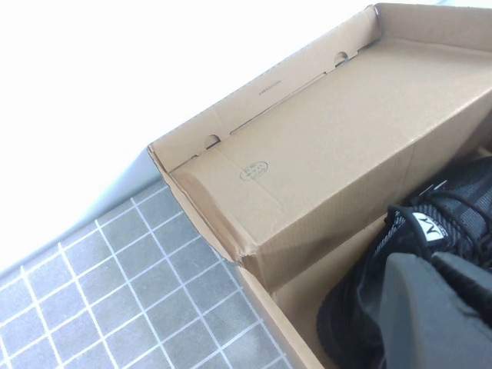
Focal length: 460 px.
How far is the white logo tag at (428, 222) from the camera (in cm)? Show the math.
Real size ≈ 2.5 cm
Endpoints: (423, 213), (437, 239)
Size in pixels = √((437 − 423)² + (239 − 213)²) = 30 px
Depth = focal length × real size ÷ size in pixels = 460 × 2.5 ÷ 30 = 38.3 cm
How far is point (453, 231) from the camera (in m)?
0.401
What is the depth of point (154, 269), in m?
0.524
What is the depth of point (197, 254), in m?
0.524
